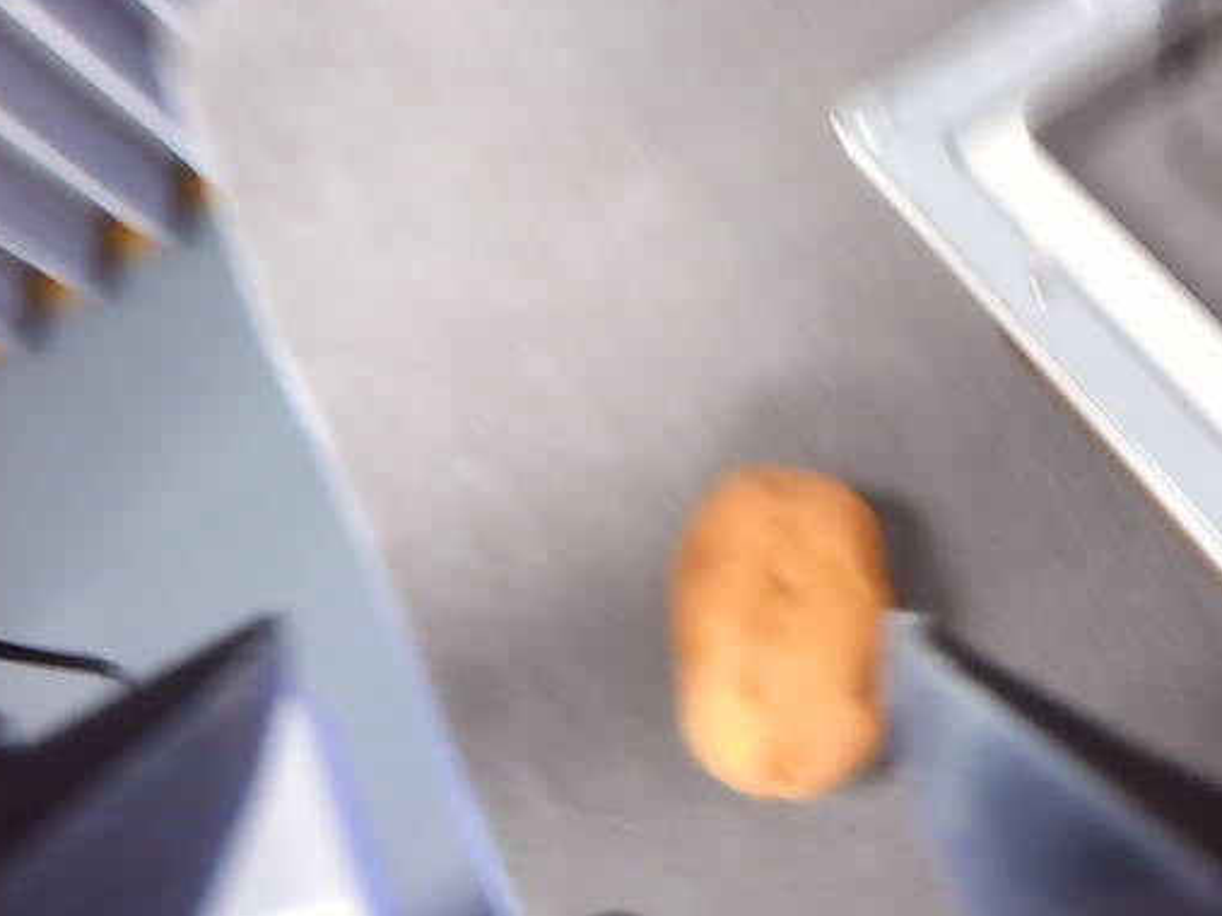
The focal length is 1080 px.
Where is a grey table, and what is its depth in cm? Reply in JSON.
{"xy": [538, 218], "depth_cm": 42.2}
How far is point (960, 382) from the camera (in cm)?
34.9
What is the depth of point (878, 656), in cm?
28.8
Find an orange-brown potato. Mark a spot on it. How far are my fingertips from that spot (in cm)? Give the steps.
Where the fingertips would meet: at (603, 639), depth ≈ 13.4 cm
Orange-brown potato: at (782, 630), depth ≈ 28.5 cm
Ahead = object depth - fingertip depth = 28.5 - 13.4 = 15.1 cm
Right of the fingertips ≈ 4.7 cm
Down from the fingertips ≈ 2.7 cm
Straight-line distance = √(ahead² + right² + down²) = √(15.1² + 4.7² + 2.7²) = 16.0 cm
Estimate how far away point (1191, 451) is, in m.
0.276
